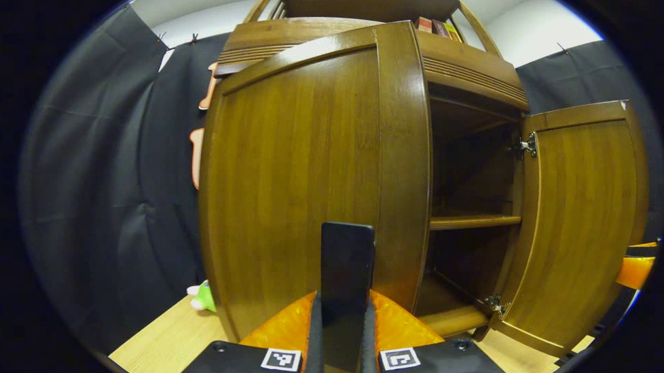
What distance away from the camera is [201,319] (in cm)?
42.3

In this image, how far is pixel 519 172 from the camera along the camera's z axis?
0.963ft

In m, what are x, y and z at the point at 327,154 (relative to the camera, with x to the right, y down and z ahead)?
(-0.004, -0.030, 0.175)

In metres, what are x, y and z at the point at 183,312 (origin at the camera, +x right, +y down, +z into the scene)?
(-0.446, 0.416, 0.424)

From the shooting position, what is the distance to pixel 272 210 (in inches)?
7.96

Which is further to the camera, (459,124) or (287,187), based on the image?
(459,124)

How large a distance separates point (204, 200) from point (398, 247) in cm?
24.6

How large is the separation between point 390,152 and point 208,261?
27.9 centimetres

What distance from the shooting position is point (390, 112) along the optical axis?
14.6 cm

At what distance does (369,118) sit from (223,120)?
0.195 m

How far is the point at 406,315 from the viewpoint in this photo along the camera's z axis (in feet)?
0.305

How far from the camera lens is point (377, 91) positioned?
0.505 feet

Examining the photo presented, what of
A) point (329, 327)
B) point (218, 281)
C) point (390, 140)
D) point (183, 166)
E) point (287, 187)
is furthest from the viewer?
point (183, 166)

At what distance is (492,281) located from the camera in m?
0.339

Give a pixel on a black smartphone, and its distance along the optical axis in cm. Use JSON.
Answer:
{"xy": [346, 272], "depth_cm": 11.1}

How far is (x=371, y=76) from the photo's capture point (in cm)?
15.6

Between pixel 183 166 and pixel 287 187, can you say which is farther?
pixel 183 166

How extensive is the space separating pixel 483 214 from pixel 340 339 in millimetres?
385
